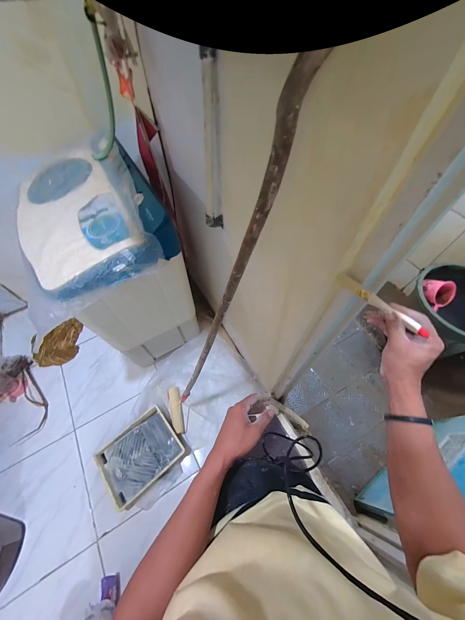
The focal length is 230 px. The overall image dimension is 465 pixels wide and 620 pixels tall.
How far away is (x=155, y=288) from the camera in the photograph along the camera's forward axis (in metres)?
0.923

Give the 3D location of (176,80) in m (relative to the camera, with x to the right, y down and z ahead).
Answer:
(-0.184, -0.758, 0.771)

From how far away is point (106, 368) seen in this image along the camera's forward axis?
56.31 inches

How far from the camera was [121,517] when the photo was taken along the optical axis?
3.404 feet

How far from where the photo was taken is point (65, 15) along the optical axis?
0.848m

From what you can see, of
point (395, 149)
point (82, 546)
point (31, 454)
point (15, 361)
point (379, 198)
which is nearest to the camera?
point (395, 149)

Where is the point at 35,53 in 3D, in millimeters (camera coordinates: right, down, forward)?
(-796, -1036, 940)

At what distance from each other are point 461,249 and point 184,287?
5.102 feet

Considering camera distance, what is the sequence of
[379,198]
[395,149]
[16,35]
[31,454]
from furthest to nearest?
[31,454] > [16,35] > [379,198] > [395,149]

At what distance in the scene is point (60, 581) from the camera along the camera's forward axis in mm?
939

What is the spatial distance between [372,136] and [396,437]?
40.4 cm

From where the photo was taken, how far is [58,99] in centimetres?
112.4

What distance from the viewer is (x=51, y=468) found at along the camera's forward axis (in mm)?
1167

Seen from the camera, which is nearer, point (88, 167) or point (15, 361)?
point (88, 167)

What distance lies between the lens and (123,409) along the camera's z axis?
1.292 m

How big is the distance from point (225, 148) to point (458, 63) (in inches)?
19.76

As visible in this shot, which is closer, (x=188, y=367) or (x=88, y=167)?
(x=88, y=167)

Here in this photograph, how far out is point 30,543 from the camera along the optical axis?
101.5 centimetres

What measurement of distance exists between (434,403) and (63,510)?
2.122 metres

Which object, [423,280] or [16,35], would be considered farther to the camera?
[423,280]

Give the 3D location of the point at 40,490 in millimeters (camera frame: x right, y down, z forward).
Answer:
(-928, 870, 1125)

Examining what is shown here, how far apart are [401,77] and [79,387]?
1.719 meters

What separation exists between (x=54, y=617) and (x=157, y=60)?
2.012 metres
